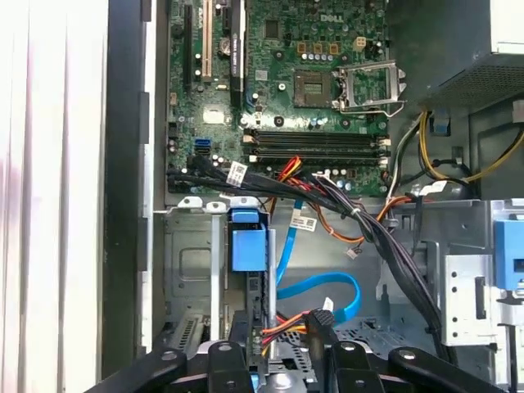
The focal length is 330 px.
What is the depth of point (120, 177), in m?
0.187
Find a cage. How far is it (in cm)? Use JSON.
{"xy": [192, 262], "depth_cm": 35.7}
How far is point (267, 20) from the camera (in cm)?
36.0
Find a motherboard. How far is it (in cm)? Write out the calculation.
Location: (311, 81)
Edges: (169, 93), (396, 98)
Span in pixels = √((396 − 169)² + (98 − 93)²) = 227 px
Physical span ≈ 24.1 cm
Distance = focal length × physical span / span in pixels = 330 × 24.1 / 227 = 35.0 cm
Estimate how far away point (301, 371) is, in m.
0.257
